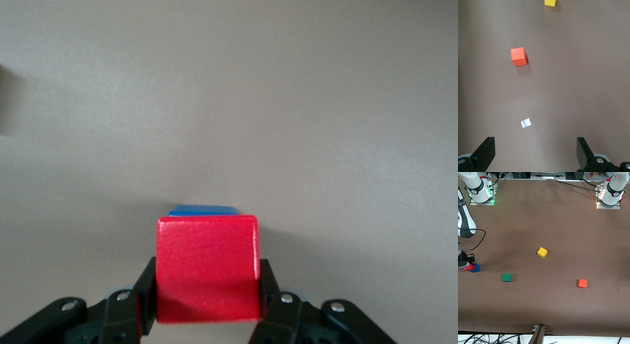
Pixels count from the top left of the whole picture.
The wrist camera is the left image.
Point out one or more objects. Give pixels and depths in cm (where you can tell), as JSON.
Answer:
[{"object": "blue block", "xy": [202, 211]}, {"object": "red block", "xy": [207, 267], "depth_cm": 14.1}]

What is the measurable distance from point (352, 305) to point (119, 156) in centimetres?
19.9

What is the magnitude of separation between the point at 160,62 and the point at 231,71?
0.202ft

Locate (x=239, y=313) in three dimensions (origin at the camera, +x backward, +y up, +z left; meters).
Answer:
(-0.137, -0.069, -0.005)

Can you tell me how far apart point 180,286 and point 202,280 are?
11 millimetres

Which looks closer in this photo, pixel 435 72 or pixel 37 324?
pixel 37 324

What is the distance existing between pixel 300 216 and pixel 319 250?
34 mm

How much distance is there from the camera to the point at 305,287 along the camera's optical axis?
0.784 ft

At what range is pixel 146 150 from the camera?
0.763 feet

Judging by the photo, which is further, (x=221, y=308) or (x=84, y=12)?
(x=84, y=12)

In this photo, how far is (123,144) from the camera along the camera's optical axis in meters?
0.231

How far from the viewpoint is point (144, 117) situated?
9.16 inches

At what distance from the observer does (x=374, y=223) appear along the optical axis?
0.798ft

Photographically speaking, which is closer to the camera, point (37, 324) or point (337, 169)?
point (37, 324)

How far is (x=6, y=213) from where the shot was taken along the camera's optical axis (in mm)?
225

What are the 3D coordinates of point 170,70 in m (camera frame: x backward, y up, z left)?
(-0.234, 0.087, 0.051)

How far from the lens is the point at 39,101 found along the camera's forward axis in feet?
0.748

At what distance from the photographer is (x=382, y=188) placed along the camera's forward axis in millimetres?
244
